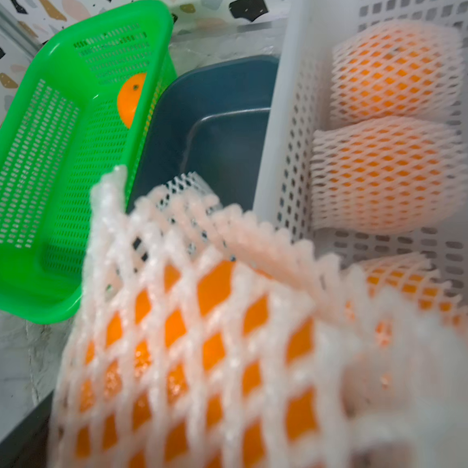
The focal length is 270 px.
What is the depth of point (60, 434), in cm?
6.2
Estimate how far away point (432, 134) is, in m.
0.187
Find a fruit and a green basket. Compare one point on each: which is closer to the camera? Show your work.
Fruit: pixel (130, 92), depth ≈ 35.0 cm
Green basket: pixel (65, 137), depth ≈ 45.7 cm
Comparison: 35.0 < 45.7
Closer: fruit
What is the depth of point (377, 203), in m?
0.190
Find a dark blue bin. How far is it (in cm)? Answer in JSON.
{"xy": [211, 112], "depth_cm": 35.0}
